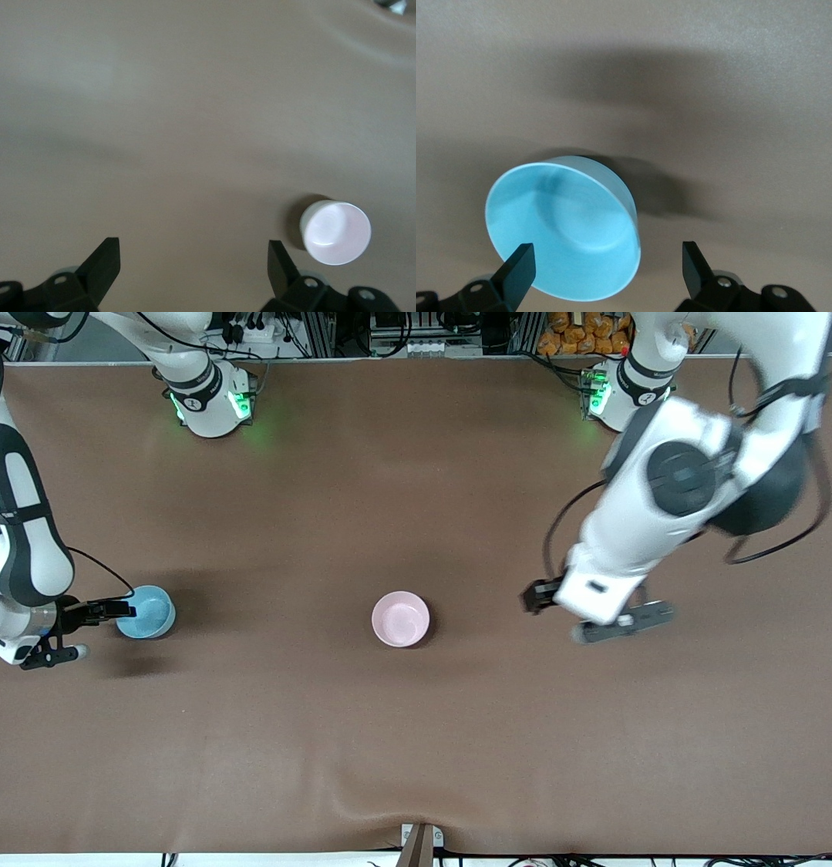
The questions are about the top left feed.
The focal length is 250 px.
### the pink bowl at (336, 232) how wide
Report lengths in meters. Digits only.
0.13

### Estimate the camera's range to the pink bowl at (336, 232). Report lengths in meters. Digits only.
0.47

